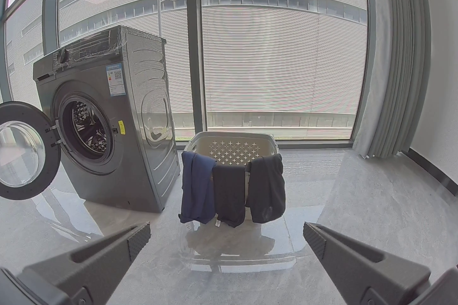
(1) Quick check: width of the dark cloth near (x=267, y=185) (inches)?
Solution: 5.4
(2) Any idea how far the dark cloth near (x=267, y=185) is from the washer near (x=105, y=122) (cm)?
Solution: 66.7
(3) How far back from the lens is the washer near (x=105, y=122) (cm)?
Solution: 56.4
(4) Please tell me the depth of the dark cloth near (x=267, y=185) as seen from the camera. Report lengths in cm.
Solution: 56.3
